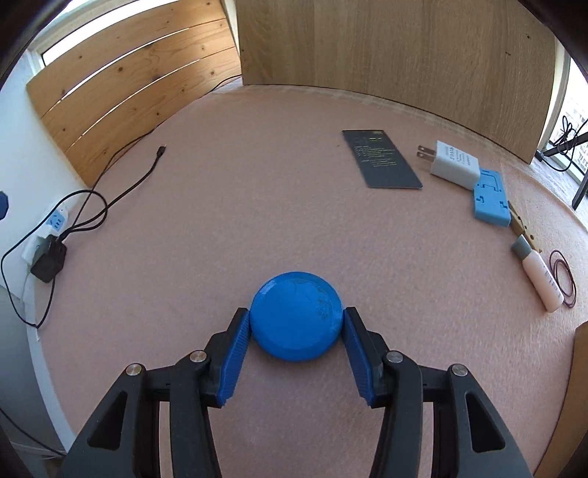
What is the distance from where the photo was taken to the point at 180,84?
326 millimetres

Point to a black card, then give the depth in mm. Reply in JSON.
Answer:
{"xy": [382, 158], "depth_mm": 188}

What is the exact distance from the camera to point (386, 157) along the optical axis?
189 millimetres

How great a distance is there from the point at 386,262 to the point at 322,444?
0.384 ft

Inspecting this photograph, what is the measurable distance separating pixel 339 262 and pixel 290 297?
1.81 inches

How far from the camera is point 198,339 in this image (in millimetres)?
128

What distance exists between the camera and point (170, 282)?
151 mm

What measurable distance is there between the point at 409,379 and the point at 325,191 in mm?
148

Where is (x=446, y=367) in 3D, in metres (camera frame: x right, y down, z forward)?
(0.088, 0.066, 0.098)

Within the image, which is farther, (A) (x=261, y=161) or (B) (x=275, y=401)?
(A) (x=261, y=161)

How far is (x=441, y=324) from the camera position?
4.40 inches

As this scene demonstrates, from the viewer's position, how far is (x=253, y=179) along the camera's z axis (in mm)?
195

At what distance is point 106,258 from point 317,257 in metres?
0.215

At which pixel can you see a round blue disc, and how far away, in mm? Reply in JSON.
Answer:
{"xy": [296, 316], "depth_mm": 109}

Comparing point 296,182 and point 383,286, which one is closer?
point 383,286

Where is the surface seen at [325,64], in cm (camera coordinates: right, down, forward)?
(5.0, -31.1, 27.2)

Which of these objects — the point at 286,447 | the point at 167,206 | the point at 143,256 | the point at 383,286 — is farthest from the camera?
the point at 167,206

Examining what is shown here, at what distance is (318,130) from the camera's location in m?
0.226

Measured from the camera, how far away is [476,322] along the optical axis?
107mm
